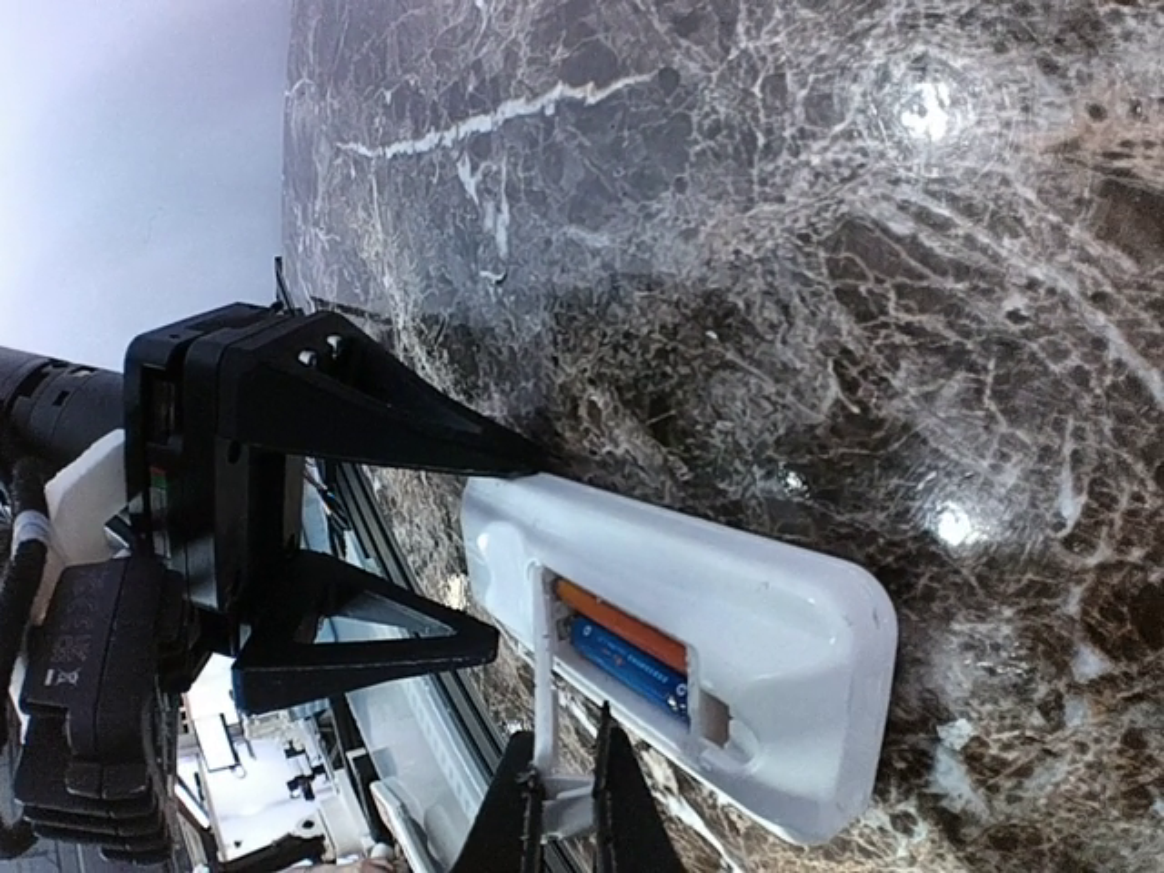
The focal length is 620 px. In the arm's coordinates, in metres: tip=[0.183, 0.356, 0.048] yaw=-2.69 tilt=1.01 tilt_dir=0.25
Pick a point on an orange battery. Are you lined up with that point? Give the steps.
Orange battery: at (621, 624)
Spot straight below the gripper: (670, 705)
Offset right in the image ≈ -0.015 m
Offset up in the image ≈ 0.011 m
Image right, in the arm's axes = (cos(yaw), sin(yaw)) = (cos(-2.69), sin(-2.69)) = (-0.900, -0.436)
Image up, in the arm's axes = (-sin(yaw), cos(yaw)) = (0.436, -0.900)
Move = offset right × image right + offset up × image up = -0.015 × (-0.900, -0.436) + 0.011 × (0.436, -0.900) = (0.018, -0.003) m
Goal = tip + move = (0.183, 0.356) + (0.018, -0.003) = (0.201, 0.353) m
Distance to move = √(0.018² + (-0.003)²) = 0.018 m
Lined up (within 0.02 m)? 0.018 < 0.02, so yes
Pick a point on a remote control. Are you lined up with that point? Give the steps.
Remote control: at (764, 602)
Spot straight below the gripper: (670, 705)
Offset right in the image ≈ 0.017 m
Offset up in the image ≈ 0.031 m
Image right, in the arm's axes = (cos(yaw), sin(yaw)) = (cos(-2.69), sin(-2.69)) = (-0.900, -0.436)
Image up, in the arm's axes = (-sin(yaw), cos(yaw)) = (0.436, -0.900)
Move = offset right × image right + offset up × image up = 0.017 × (-0.900, -0.436) + 0.031 × (0.436, -0.900) = (-0.002, -0.035) m
Goal = tip + move = (0.183, 0.356) + (-0.002, -0.035) = (0.181, 0.321) m
Distance to move = √((-0.002)² + (-0.035)²) = 0.035 m
Lined up (within 0.02 m)? 0.035 ≥ 0.02, so no
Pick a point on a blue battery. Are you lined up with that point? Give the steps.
Blue battery: at (628, 664)
Spot straight below the gripper: (670, 705)
Offset right in the image ≈ -0.013 m
Offset up in the image ≈ 0.002 m
Image right, in the arm's axes = (cos(yaw), sin(yaw)) = (cos(-2.69), sin(-2.69)) = (-0.900, -0.436)
Image up, in the arm's axes = (-sin(yaw), cos(yaw)) = (0.436, -0.900)
Move = offset right × image right + offset up × image up = -0.013 × (-0.900, -0.436) + 0.002 × (0.436, -0.900) = (0.013, 0.004) m
Goal = tip + move = (0.183, 0.356) + (0.013, 0.004) = (0.196, 0.360) m
Distance to move = √(0.013² + 0.004²) = 0.014 m
Lined up (within 0.02 m)? 0.014 < 0.02, so yes
